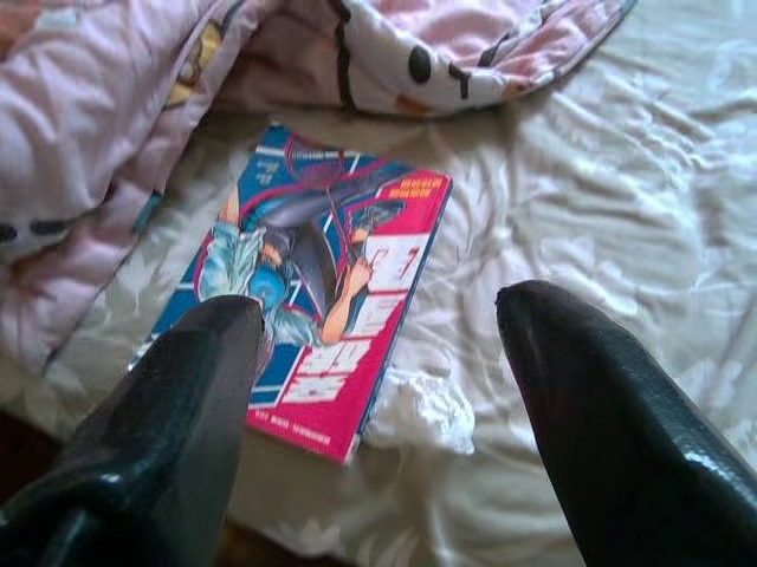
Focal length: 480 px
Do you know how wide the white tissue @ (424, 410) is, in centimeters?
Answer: Around 4 cm, I'd say.
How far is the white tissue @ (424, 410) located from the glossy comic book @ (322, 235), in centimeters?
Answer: Just about 14 cm.
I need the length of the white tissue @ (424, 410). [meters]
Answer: It's about 0.06 m long.
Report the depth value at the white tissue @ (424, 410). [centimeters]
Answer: Roughly 29 cm.
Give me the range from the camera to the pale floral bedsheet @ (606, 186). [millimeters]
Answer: About 363 mm.
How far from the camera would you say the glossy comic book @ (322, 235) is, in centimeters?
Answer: Somewhere near 34 cm.
